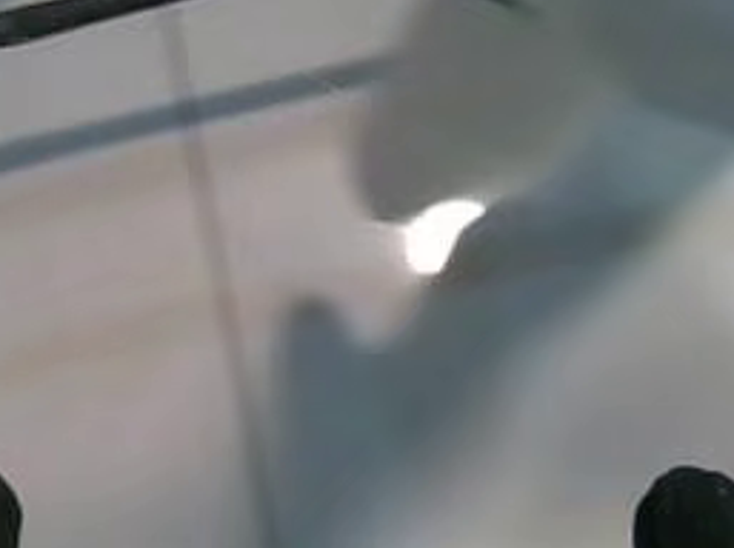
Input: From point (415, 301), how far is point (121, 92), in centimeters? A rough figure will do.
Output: 20 centimeters
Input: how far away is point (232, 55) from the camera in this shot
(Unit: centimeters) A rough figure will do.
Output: 65 centimeters
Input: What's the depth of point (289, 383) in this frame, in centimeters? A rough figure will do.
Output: 61 centimeters
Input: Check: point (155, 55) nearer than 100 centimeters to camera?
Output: Yep
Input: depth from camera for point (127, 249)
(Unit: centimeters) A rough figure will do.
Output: 62 centimeters
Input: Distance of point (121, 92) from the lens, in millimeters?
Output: 639 millimeters
